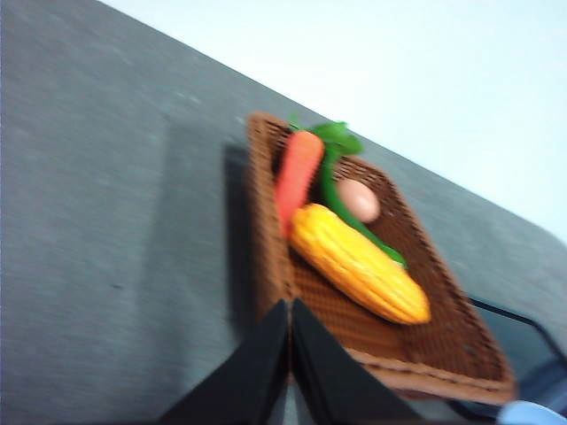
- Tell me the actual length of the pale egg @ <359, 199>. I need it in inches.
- 2.3 inches
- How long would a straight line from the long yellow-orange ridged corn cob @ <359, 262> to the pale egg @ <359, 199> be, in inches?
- 5.3 inches
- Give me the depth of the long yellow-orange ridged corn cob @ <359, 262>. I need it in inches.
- 12.4 inches
